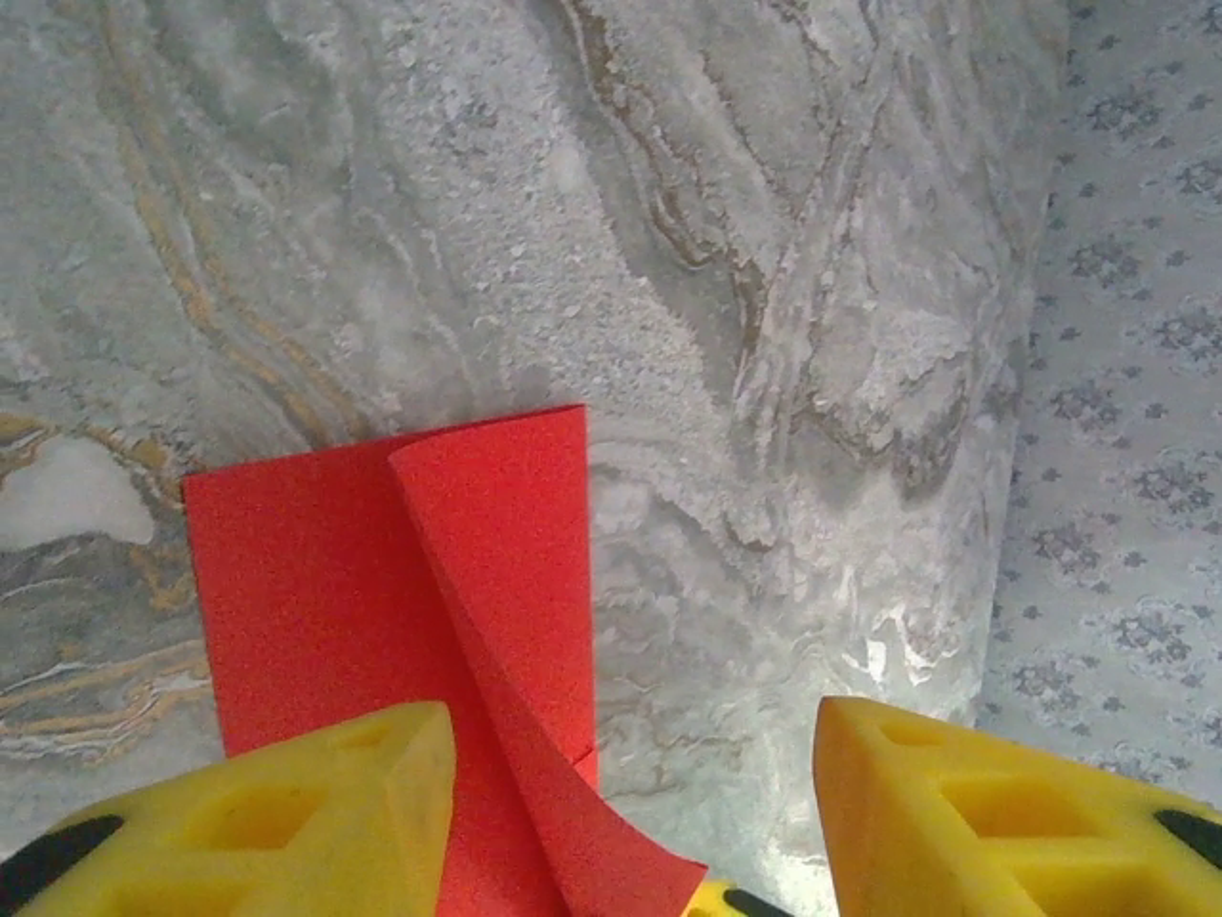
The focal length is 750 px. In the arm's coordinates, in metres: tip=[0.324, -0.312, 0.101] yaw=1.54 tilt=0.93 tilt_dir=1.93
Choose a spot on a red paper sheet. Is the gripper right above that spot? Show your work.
Red paper sheet: at (405, 568)
Spot straight below the gripper: (298, 603)
Error right in the picture ≈ 0.024 m
Error up in the picture ≈ 0.002 m
Picture right, in the arm's axes = (cos(yaw), sin(yaw)) = (cos(1.54), sin(1.54)) = (0.031, 1.000)
Picture up, in the arm's axes = (-sin(yaw), cos(yaw)) = (-1.000, 0.031)
Move = error right * picture right + error up * picture up = 0.024 * (0.031, 1.000) + 0.002 * (-1.000, 0.031) = (-0.001, 0.024) m
New position = tip + move = (0.324, -0.312) + (-0.001, 0.024) = (0.323, -0.288) m
Distance to move = sqrt((-0.001)^2 + 0.024^2) = 0.024 m
Lined up (within 0.02 m)? 0.024 >= 0.02, so no
